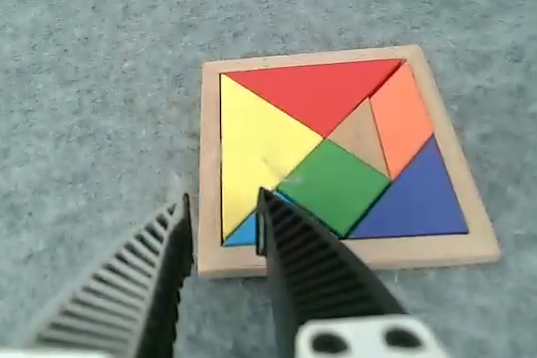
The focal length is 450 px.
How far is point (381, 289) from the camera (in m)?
0.089
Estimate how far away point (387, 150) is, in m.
0.210
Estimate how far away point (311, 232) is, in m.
0.111
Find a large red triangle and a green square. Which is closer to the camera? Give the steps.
Large red triangle: pixel (317, 94), depth: about 23.3 cm
Green square: pixel (333, 182), depth: about 20.0 cm
Comparison: 20.0 < 23.3
Answer: green square
